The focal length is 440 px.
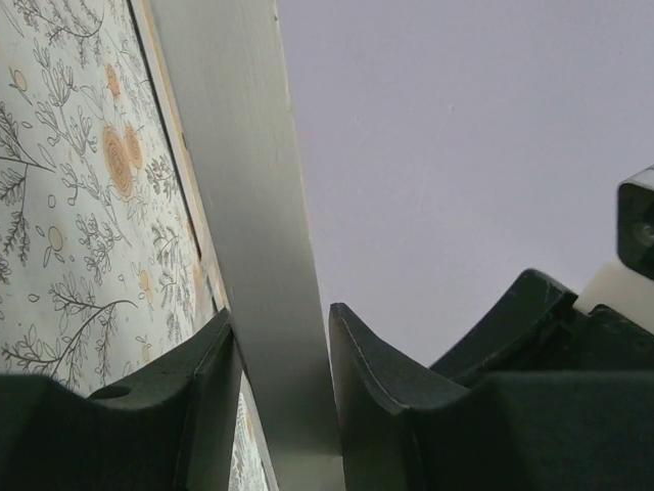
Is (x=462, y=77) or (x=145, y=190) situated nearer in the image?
(x=145, y=190)

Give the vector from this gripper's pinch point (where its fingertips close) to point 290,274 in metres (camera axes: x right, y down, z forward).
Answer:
(0.005, -0.014, -0.052)

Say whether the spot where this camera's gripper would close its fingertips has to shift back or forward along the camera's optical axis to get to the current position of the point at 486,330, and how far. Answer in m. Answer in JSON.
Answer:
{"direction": "forward", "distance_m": 0.038}

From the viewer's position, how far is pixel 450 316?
26.20 inches

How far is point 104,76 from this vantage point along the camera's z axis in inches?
9.24

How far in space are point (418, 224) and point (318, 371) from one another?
1.713 ft

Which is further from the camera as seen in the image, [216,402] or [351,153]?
[351,153]

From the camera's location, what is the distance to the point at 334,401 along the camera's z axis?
0.377ft

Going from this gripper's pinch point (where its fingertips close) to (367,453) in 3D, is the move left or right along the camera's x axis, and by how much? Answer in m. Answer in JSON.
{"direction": "right", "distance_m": 0.020}

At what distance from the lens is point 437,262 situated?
0.64m

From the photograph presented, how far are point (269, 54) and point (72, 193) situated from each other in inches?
4.96

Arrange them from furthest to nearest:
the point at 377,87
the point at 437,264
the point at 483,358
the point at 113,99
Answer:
1. the point at 437,264
2. the point at 377,87
3. the point at 113,99
4. the point at 483,358

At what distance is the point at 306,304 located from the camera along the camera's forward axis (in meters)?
0.10

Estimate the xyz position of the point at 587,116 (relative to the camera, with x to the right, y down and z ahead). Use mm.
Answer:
(343, -171, 606)

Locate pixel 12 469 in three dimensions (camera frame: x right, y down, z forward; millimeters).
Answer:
(-23, 16, 30)

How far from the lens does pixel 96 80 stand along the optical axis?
0.22 m

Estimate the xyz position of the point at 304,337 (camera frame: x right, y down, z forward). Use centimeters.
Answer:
(-0.6, 2.2, 10.4)

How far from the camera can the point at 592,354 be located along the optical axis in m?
0.17

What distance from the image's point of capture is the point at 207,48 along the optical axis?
0.07 meters

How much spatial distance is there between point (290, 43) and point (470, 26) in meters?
0.22

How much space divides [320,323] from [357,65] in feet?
1.62

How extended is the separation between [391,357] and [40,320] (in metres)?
0.11

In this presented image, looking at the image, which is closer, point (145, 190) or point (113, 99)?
point (113, 99)

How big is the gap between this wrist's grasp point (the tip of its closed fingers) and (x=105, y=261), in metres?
0.09

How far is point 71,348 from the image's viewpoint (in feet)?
0.46

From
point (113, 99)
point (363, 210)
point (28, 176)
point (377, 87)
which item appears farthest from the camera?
point (363, 210)

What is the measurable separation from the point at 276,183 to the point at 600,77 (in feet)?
2.15
